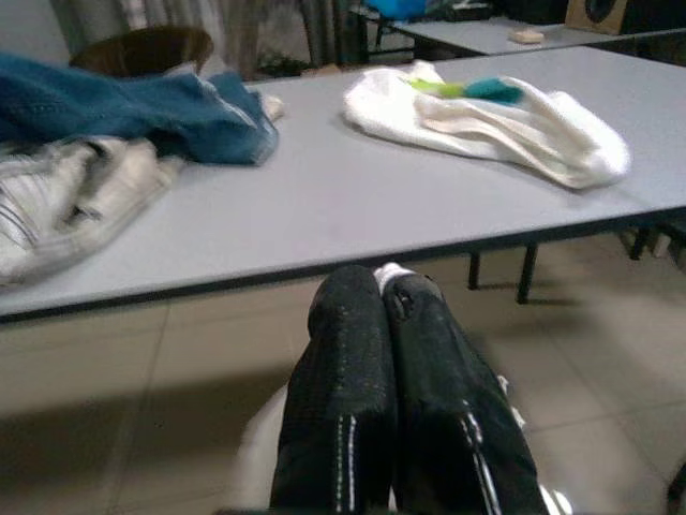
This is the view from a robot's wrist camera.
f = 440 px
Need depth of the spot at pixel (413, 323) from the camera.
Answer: It's roughly 0.071 m from the lens.
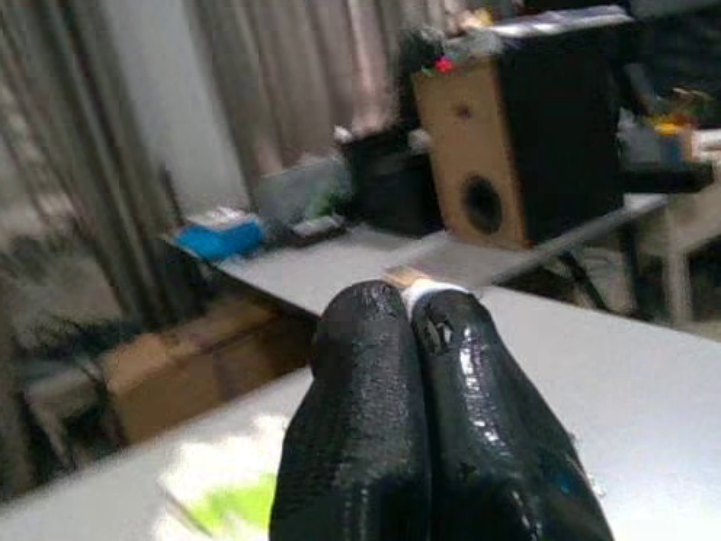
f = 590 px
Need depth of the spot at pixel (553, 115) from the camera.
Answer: It's roughly 0.918 m from the lens.
